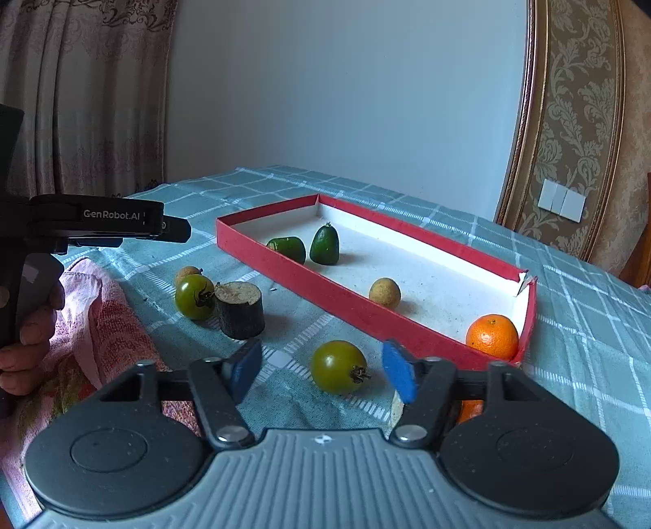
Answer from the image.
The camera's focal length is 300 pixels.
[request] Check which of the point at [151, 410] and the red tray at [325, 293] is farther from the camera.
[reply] the red tray at [325, 293]
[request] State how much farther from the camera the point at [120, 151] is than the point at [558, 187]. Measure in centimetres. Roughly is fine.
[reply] 18 cm
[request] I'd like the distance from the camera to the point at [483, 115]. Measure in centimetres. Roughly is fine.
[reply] 71 cm
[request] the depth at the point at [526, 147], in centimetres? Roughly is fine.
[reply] 66 cm
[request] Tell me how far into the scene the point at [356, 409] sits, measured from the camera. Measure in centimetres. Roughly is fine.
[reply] 17 cm
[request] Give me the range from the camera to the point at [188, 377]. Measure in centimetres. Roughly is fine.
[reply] 8 cm
